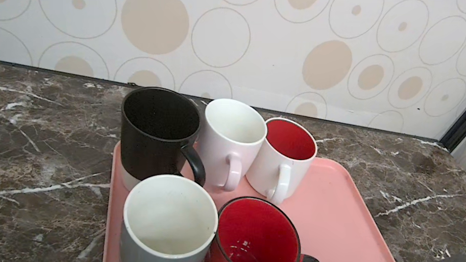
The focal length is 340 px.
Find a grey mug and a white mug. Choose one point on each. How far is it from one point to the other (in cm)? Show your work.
Grey mug: at (168, 210), depth ≈ 32.5 cm
White mug: at (219, 144), depth ≈ 39.8 cm
Gap in the image plane ≈ 7.0 cm
Depth gap = 39.8 - 32.5 = 7.3 cm
Distance = sqrt(gap in the image plane^2 + depth gap^2) = sqrt(7.0^2 + 7.3^2) = 10.1 cm
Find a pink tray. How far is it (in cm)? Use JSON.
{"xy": [328, 212], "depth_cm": 52.0}
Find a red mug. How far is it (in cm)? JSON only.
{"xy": [253, 257], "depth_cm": 39.4}
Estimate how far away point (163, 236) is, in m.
0.330
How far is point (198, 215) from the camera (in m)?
0.324
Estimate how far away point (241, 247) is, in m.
0.396
